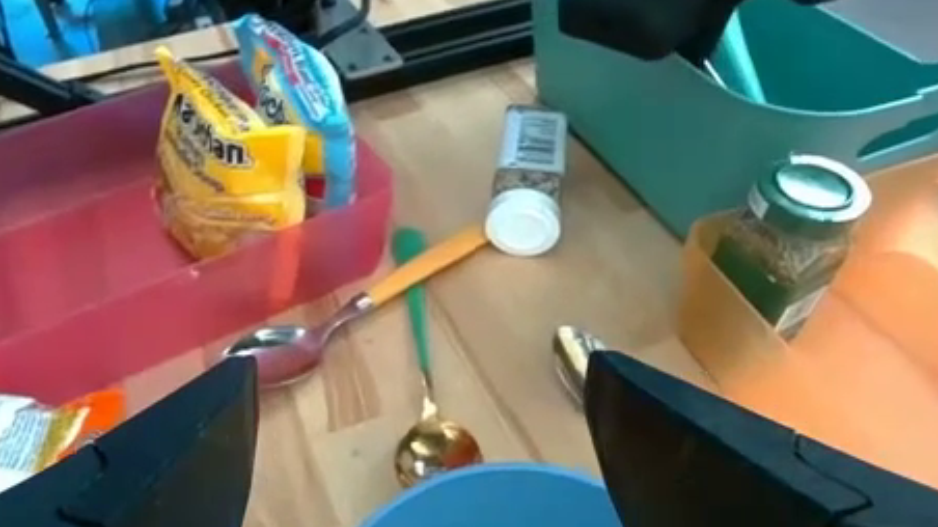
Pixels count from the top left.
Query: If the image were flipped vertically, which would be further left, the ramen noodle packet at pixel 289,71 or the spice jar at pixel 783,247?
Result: the ramen noodle packet
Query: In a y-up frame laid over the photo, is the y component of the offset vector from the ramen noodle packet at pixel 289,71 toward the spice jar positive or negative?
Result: negative
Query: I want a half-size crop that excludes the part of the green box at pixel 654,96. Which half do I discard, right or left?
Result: right
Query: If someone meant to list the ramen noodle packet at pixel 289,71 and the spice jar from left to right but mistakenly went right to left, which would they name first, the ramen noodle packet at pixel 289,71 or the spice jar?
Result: the spice jar
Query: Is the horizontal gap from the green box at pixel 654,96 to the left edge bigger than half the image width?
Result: yes
